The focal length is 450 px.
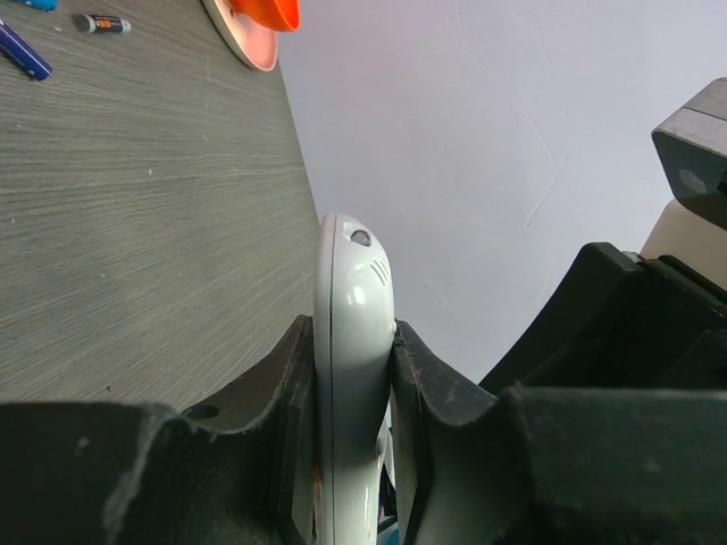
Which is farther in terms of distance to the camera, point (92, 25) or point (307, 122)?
point (307, 122)

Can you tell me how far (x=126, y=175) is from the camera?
277 mm

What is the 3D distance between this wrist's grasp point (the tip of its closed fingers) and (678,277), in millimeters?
111

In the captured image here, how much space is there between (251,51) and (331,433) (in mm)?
515

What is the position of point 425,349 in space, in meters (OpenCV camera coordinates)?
(0.016, 0.019, 0.114)

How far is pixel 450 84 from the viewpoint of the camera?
0.632 meters

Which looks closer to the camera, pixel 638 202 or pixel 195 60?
pixel 195 60

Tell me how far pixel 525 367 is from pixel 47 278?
0.218 meters

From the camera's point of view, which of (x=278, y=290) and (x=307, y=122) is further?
(x=307, y=122)

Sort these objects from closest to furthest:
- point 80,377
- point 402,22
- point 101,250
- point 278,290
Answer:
1. point 80,377
2. point 101,250
3. point 278,290
4. point 402,22

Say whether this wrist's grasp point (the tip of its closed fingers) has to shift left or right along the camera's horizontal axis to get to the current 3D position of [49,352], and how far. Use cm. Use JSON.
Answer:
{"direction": "left", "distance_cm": 14.2}

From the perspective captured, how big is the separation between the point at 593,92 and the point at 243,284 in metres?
0.539

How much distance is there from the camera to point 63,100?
0.239 m

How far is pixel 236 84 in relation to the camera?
0.472 m

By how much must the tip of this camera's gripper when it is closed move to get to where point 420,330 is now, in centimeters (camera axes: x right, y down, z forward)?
(9.5, 7.3, 58.1)

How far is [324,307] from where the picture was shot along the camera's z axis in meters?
0.101

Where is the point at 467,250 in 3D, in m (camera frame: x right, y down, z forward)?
(0.158, -0.038, 0.687)

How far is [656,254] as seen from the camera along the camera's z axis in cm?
16.8

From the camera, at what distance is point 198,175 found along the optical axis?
362mm

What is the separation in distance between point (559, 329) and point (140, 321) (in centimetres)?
22.9

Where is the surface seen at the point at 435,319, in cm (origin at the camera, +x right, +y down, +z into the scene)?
(11.5, 7.2, 72.2)

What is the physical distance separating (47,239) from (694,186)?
0.270m

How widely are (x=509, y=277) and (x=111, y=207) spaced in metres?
0.572

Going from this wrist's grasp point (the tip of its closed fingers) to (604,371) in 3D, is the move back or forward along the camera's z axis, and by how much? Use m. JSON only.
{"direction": "forward", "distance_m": 0.020}

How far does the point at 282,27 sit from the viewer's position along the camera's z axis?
0.482m

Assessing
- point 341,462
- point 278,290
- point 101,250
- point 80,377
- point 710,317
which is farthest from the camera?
point 278,290

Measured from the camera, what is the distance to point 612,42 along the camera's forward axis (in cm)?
58.9
